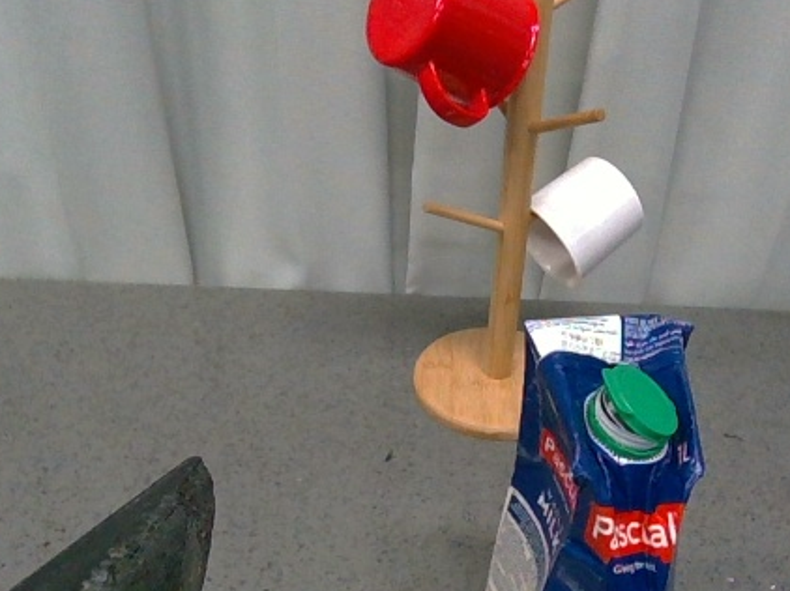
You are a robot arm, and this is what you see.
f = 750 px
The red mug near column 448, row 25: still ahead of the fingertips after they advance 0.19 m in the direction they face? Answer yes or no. Yes.
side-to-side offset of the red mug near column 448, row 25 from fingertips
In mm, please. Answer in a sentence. The lateral shift required before the jaws line up with the red mug near column 448, row 25 is 11 mm to the left.
